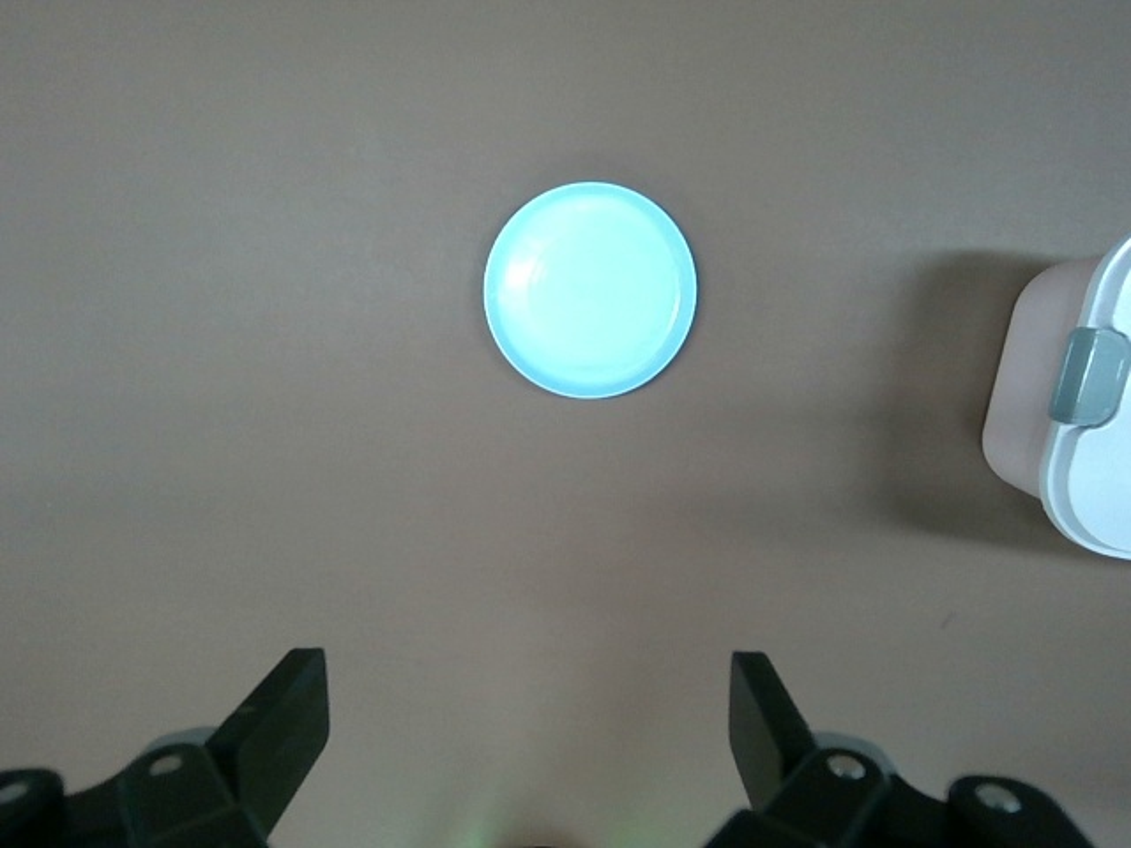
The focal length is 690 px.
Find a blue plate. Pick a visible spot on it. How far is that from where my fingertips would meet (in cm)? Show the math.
Where the fingertips would meet: pixel (528, 690), depth ≈ 16.4 cm
Blue plate: pixel (591, 269), depth ≈ 60.0 cm
Forward = object depth - fingertip depth = 60.0 - 16.4 = 43.6 cm
Right of the fingertips ≈ 2.8 cm
Down from the fingertips ≈ -20.4 cm
Straight-line distance = √(forward² + right² + down²) = √(43.6² + 2.8² + (-20.4)²) = 48.2 cm
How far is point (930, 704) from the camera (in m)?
0.657
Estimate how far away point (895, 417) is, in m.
0.615
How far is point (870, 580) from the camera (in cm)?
64.1
